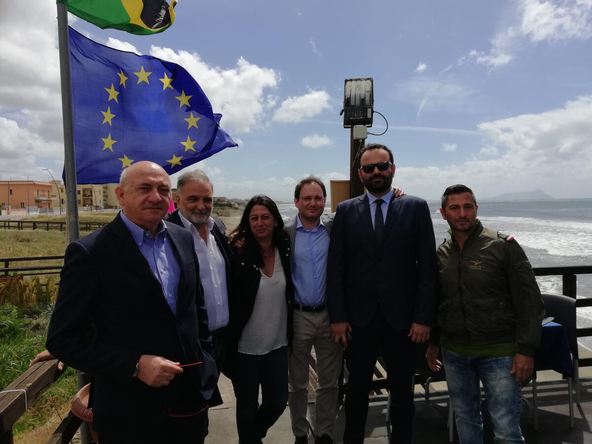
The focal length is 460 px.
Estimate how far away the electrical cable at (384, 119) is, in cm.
369.0
